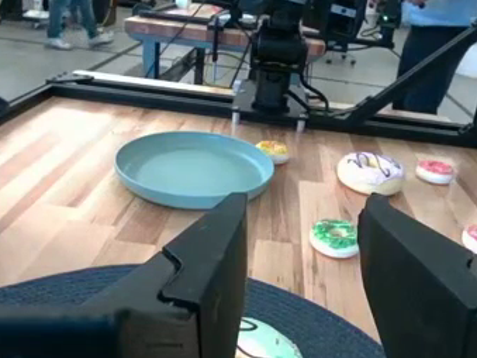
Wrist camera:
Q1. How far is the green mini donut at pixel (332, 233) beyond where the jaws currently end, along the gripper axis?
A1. About 29.2cm.

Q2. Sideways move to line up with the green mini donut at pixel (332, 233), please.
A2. Right 5.1cm.

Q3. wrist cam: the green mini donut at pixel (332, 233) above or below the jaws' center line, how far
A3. Down 18.3cm.

